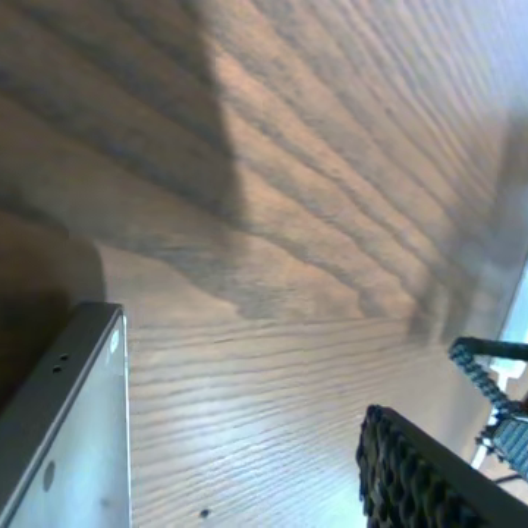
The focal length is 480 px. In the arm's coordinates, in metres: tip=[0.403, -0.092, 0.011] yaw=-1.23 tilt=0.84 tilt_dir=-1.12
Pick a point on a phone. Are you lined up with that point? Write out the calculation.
Phone: pixel (77, 426)
Where the gripper would land if it went straight down: (126, 378)
Error right in the image ≈ -0.026 m
Error up in the image ≈ 0.016 m, after correcting for the viewing angle (in raw pixels, the point is below the landing spot)
Image right, in the arm's axes = (cos(yaw), sin(yaw)) = (cos(-1.23), sin(-1.23)) = (0.334, -0.942)
Image up, in the arm's axes = (-sin(yaw), cos(yaw)) = (0.942, 0.334)
Move = error right × image right + error up × image up = -0.026 × (0.334, -0.942) + 0.016 × (0.942, 0.334) = (0.006, 0.030) m
Goal = tip + move = (0.403, -0.092) + (0.006, 0.030) = (0.409, -0.062) m
Length of the move = √(0.006² + 0.030²) = 0.031 m
Lined up (within 0.02 m)? 0.031 ≥ 0.02, so no
